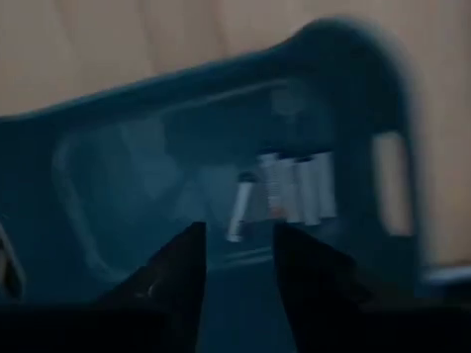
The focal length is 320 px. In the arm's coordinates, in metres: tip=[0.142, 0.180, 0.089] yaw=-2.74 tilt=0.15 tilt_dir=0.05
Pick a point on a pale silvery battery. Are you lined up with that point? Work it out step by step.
Pale silvery battery: pixel (305, 164)
Where the gripper would land: (249, 160)
Gap right in the image ≈ 0.034 m
Gap up in the image ≈ 0.000 m
Image right, in the arm's axes = (cos(yaw), sin(yaw)) = (cos(-2.74), sin(-2.74)) = (-0.920, -0.391)
Image up, in the arm's axes = (-sin(yaw), cos(yaw)) = (0.391, -0.920)
Move = gap right · image right + gap up · image up = 0.034 · (-0.920, -0.391) + 0.000 · (0.391, -0.920) = (-0.031, -0.013) m
Target = tip + move = (0.142, 0.180) + (-0.031, -0.013) = (0.111, 0.167) m
Length of the move = √((-0.031)² + (-0.013)²) = 0.034 m
Lined up (within 0.02 m)? 0.034 ≥ 0.02, so no
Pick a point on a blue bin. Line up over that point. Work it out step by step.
Blue bin: pixel (96, 171)
Where the gripper would land: (249, 160)
Gap right in the image ≈ -0.100 m
Gap up in the image ≈ -0.011 m
Image right, in the arm's axes = (cos(yaw), sin(yaw)) = (cos(-2.74), sin(-2.74)) = (-0.920, -0.391)
Image up, in the arm's axes = (-sin(yaw), cos(yaw)) = (0.391, -0.920)
Move = gap right · image right + gap up · image up = -0.100 · (-0.920, -0.391) + (-0.011) · (0.391, -0.920) = (0.088, 0.049) m
Target = tip + move = (0.142, 0.180) + (0.088, 0.049) = (0.230, 0.229) m
Length of the move = √(0.088² + 0.049²) = 0.101 m
Already lined up (within 0.02 m)? 0.101 ≥ 0.02, so no
